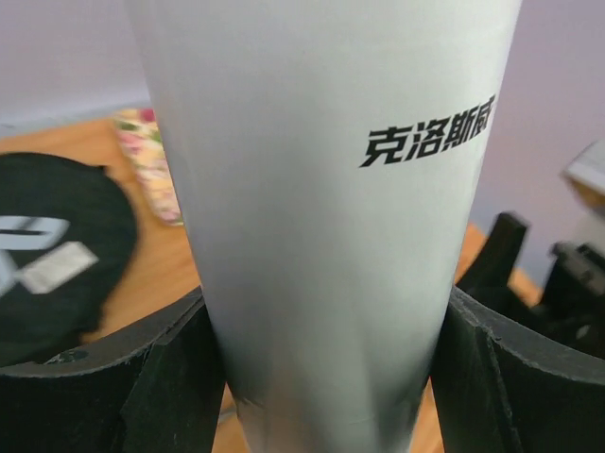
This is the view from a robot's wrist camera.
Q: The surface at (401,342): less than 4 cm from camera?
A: No
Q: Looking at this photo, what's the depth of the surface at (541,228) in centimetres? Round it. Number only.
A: 75
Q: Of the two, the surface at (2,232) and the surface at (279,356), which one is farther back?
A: surface at (2,232)
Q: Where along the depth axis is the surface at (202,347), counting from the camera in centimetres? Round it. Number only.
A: 11
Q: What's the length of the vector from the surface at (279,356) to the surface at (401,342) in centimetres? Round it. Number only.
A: 3
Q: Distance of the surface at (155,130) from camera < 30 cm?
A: No
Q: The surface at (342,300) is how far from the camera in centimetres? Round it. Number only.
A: 8
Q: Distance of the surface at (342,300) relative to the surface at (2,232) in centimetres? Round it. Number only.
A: 49
